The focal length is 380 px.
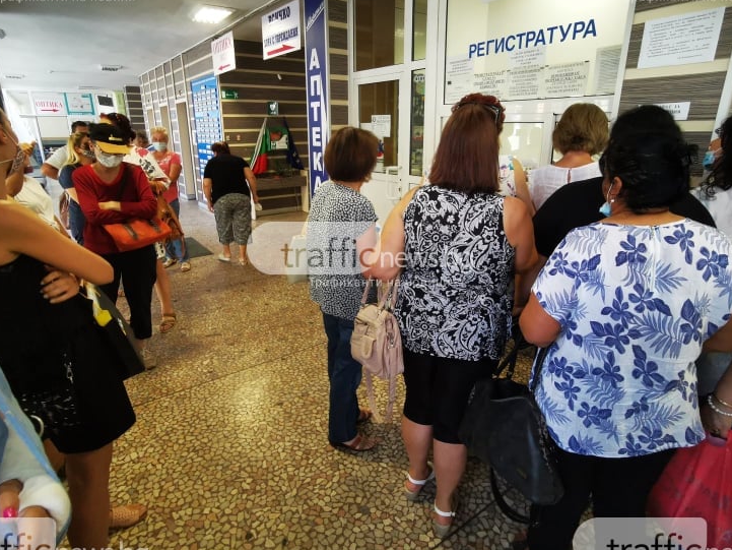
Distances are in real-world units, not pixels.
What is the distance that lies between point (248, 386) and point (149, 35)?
21.3ft

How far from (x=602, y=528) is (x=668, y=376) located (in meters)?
0.63

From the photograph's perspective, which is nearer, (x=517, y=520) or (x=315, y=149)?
(x=517, y=520)

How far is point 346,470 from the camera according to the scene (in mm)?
1902

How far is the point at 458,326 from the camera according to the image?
4.39 ft

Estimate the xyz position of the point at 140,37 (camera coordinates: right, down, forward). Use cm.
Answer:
(-378, -399, 610)

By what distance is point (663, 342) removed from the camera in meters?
0.93

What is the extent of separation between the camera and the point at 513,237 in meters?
1.23

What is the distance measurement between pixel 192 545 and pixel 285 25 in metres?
4.99

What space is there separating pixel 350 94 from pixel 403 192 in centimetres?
143

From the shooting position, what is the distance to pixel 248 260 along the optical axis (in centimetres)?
481

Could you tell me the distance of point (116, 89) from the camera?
13.9 metres

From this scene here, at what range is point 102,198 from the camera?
2208mm

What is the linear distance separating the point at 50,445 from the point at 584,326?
2.16 meters

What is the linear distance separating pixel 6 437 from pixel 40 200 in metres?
1.88

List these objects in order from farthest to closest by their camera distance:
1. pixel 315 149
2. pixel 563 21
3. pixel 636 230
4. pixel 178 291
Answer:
pixel 315 149 → pixel 178 291 → pixel 563 21 → pixel 636 230

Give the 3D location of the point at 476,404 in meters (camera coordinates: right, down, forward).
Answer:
(0.37, 0.43, 1.30)

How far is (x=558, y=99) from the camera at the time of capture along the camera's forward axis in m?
2.55

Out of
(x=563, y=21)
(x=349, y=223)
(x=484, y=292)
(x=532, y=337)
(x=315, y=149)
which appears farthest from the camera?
(x=315, y=149)

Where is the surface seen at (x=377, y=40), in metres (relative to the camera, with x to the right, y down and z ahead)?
(0.12, -2.56, 4.00)

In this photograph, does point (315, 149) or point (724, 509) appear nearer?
point (724, 509)

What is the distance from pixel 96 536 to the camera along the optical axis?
4.18 ft

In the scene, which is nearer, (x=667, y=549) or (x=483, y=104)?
(x=483, y=104)
